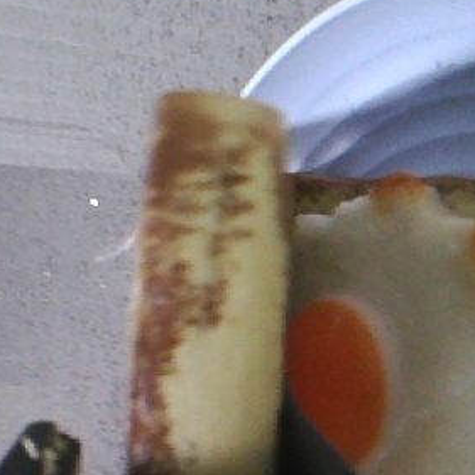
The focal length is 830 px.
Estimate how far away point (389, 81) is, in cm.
20.8
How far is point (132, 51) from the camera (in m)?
0.405
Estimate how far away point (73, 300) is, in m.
0.461
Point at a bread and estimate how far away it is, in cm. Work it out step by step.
Pixel: (208, 301)
Edges: (133, 383), (280, 391)
Size in the image = sqrt((280 - 133)^2 + (391 - 383)^2) = 147 px
Actual size: about 1.8 cm
Distance from the camera = focal length * actual size / size in the image = 830 * 1.8 / 147 = 10.2 cm
